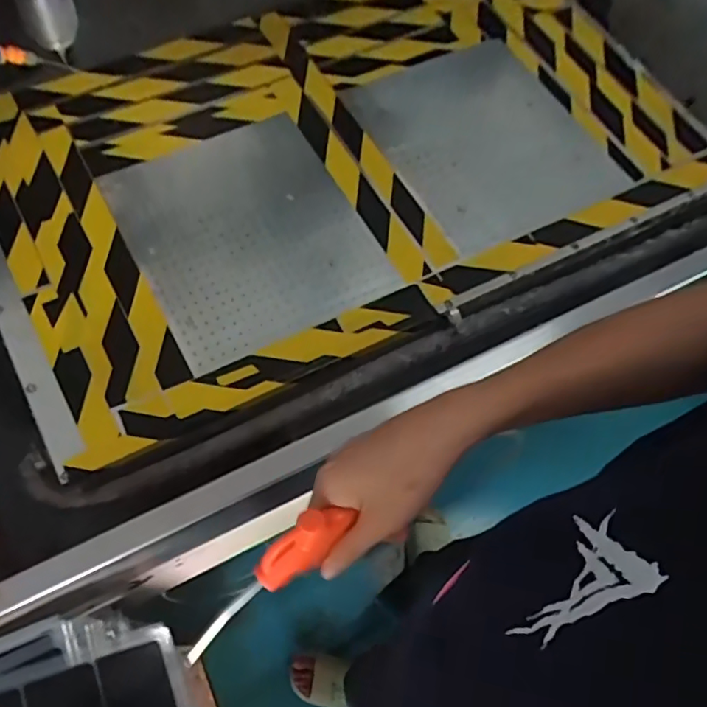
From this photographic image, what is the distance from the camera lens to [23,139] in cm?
79.1

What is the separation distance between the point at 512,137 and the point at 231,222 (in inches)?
16.62

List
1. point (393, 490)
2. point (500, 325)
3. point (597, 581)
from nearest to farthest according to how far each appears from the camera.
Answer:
point (597, 581) < point (393, 490) < point (500, 325)

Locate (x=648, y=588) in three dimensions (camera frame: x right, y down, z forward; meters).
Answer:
(0.132, 0.108, 0.255)

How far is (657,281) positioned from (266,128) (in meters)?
0.546

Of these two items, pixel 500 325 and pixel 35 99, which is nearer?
pixel 500 325

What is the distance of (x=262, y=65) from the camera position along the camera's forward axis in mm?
932

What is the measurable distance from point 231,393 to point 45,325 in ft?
0.791

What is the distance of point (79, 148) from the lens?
79.7 cm

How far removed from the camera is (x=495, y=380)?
0.397 metres

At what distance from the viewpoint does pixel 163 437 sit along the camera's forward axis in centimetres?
59.2

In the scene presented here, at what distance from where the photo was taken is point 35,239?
27.69 inches

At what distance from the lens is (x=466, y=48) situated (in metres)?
1.009

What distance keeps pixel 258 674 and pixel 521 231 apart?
3.543 feet

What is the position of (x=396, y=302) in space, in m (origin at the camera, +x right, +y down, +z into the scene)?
(0.049, -0.056, 0.719)

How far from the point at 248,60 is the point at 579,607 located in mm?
899

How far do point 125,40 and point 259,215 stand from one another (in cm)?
51.4

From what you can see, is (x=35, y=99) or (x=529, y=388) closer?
(x=529, y=388)

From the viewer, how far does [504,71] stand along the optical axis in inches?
38.68

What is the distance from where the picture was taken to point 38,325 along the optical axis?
25.05 inches

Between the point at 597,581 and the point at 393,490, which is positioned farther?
the point at 393,490

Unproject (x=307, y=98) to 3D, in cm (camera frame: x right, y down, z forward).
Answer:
(-7.8, -37.3, 91.5)

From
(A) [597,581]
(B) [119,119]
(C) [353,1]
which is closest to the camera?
(A) [597,581]
